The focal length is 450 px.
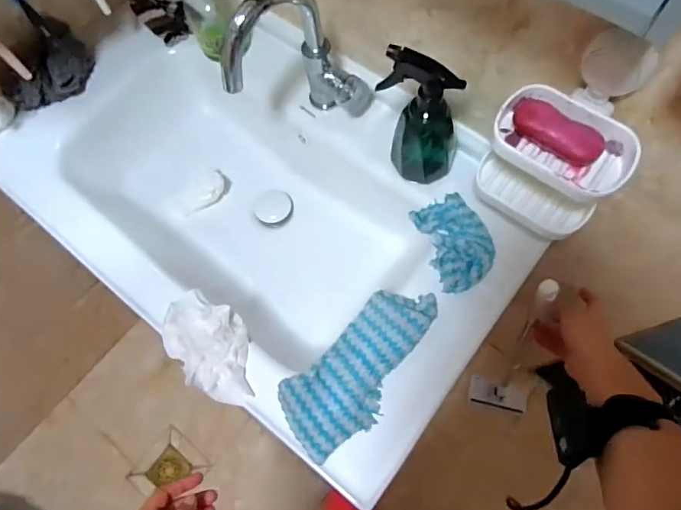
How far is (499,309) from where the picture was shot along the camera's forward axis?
554 mm

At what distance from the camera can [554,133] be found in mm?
416

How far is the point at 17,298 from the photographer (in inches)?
37.20

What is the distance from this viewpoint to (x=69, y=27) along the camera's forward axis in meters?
0.68

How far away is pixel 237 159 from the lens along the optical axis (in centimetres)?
78.1

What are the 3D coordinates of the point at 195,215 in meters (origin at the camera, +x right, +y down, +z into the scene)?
(-0.240, -0.066, 0.754)

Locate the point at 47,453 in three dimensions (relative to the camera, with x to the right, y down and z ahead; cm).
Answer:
(-72.0, 49.1, 114.2)

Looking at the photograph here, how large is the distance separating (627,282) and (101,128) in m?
0.84

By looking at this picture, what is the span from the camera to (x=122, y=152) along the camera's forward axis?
29.11 inches

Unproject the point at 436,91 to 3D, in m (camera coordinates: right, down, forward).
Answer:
(0.107, -0.181, 0.491)

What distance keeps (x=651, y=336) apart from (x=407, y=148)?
1.02 m

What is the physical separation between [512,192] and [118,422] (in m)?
1.16

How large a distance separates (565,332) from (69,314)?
1076 millimetres

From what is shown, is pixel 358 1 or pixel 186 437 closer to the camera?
pixel 358 1

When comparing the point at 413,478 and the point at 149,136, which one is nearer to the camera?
the point at 149,136

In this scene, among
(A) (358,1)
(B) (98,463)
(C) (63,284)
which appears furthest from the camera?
(B) (98,463)

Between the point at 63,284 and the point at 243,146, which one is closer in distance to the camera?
the point at 243,146

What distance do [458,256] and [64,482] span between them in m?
1.14

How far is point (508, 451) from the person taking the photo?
1.11 meters

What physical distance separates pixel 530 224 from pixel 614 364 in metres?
0.17

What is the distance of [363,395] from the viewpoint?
1.719ft

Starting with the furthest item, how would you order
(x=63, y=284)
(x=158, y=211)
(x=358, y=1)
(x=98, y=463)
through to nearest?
(x=98, y=463)
(x=63, y=284)
(x=158, y=211)
(x=358, y=1)

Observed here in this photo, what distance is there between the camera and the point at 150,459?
117.9 cm
